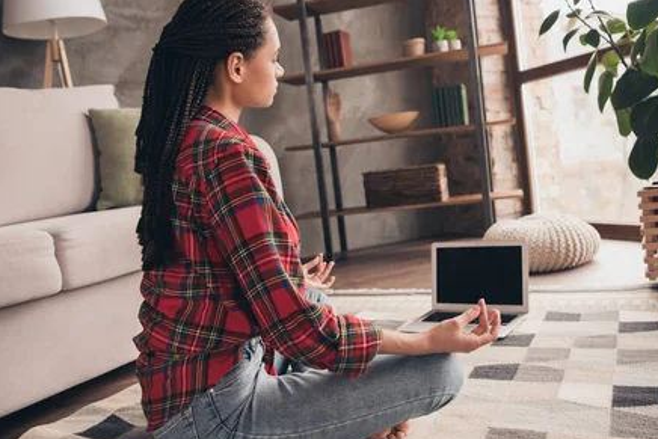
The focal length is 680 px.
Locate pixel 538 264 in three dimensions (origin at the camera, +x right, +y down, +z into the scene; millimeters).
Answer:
(818, 177, 2620)

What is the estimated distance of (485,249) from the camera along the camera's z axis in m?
1.72

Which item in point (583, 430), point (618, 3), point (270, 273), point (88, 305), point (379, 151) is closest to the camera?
point (270, 273)

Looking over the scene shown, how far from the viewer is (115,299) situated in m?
1.91

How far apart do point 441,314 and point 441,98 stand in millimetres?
2062

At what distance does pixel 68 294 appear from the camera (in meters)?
1.76

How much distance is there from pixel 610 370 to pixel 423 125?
2.91 metres

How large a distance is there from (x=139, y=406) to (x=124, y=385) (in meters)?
0.26

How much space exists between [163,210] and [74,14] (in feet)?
7.95

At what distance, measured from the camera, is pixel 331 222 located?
401cm

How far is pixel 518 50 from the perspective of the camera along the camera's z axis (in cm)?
382

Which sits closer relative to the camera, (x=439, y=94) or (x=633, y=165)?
(x=633, y=165)

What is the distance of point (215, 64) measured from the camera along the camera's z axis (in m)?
1.03

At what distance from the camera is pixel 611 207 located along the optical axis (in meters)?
3.43

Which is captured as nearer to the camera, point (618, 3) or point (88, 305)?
point (88, 305)

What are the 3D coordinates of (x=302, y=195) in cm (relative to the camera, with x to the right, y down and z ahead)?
(-15, -14, 400)

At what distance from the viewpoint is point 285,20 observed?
153 inches

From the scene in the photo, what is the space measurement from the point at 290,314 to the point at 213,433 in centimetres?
28

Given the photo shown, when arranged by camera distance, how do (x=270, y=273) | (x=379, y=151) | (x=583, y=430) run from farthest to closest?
(x=379, y=151)
(x=583, y=430)
(x=270, y=273)

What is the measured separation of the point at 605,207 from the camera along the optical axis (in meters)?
3.47

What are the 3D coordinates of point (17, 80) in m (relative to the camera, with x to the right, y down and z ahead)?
(-1.52, -0.68, 3.33)

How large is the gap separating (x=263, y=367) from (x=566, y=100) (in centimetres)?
296

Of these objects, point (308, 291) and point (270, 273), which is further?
point (308, 291)
